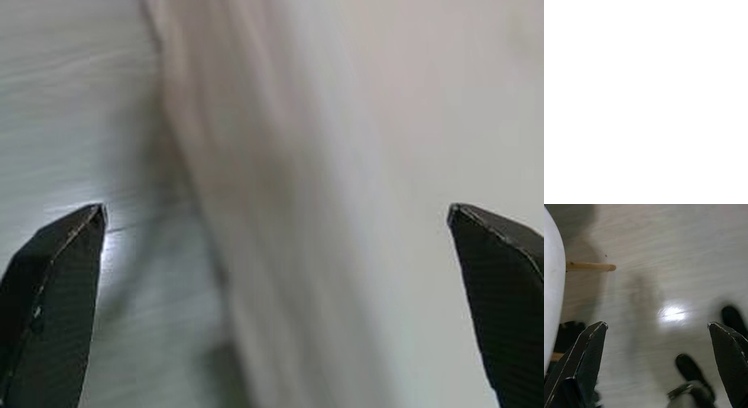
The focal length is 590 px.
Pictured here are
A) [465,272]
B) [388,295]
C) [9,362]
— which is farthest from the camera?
[388,295]

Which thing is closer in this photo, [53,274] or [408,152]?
[53,274]

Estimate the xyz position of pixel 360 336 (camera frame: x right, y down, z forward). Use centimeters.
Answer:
(3.4, 5.1, 23.7)

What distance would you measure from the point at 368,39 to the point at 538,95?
8.0cm

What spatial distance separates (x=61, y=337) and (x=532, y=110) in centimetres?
23.5

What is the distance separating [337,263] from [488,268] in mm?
139

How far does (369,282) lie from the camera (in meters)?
0.238

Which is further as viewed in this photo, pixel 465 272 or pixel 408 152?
pixel 408 152

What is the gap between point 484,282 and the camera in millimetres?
103

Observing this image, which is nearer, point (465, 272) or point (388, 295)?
point (465, 272)

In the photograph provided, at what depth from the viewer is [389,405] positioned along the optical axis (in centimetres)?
23.4

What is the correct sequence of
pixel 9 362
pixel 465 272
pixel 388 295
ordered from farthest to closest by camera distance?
pixel 388 295, pixel 465 272, pixel 9 362

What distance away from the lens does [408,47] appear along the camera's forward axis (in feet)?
0.820

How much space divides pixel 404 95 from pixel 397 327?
0.094 m

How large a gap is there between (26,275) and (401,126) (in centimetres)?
19.1

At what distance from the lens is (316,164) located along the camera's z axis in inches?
9.54

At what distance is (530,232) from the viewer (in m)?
0.097

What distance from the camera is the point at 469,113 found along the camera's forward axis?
0.253 m

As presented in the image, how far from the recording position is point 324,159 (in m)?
0.242

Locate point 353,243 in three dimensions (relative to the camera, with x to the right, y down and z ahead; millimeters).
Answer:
(32, 15, 239)

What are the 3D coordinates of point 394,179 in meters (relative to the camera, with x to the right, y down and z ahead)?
(0.049, -0.010, 0.242)

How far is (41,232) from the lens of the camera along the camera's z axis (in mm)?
96

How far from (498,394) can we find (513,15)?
0.212 meters
